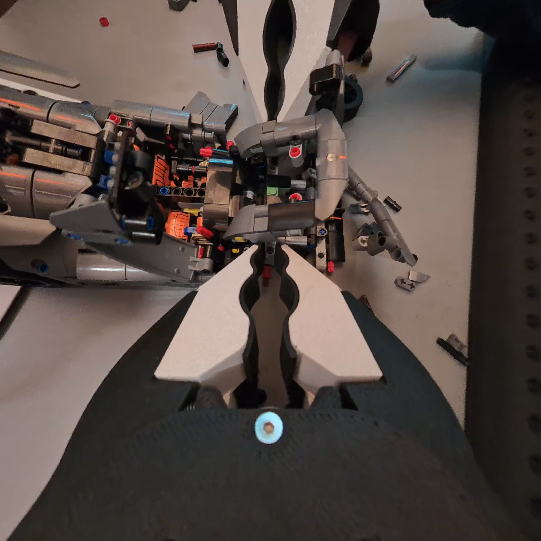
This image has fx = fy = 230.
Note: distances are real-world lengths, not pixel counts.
straight-line distance point (x=389, y=25) to point (x=331, y=386): 39.3 centimeters
sensor-to-point (x=28, y=483) distance: 13.4 centimeters
estimated depth of point (x=331, y=386): 6.2 centimeters
Euclidean point (x=269, y=392)–point (x=355, y=523): 12.5 centimeters
point (x=389, y=25) depth (from camera): 26.3 centimeters
